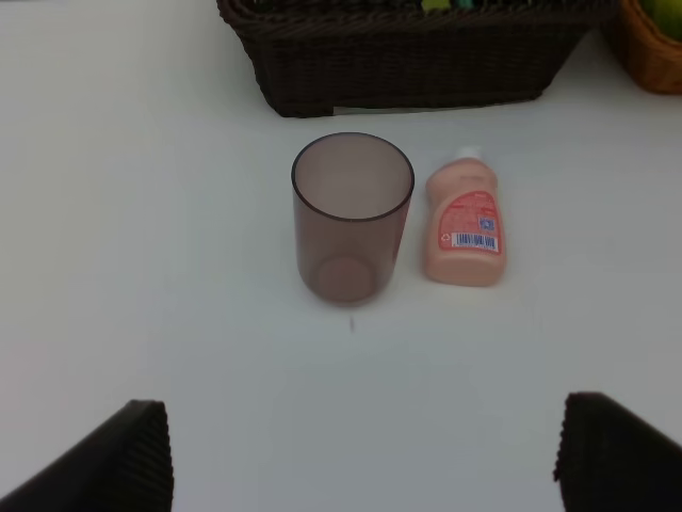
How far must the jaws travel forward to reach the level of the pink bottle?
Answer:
28.0 cm
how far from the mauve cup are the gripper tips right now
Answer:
26.3 cm
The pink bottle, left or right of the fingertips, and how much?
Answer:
right 7.5 cm
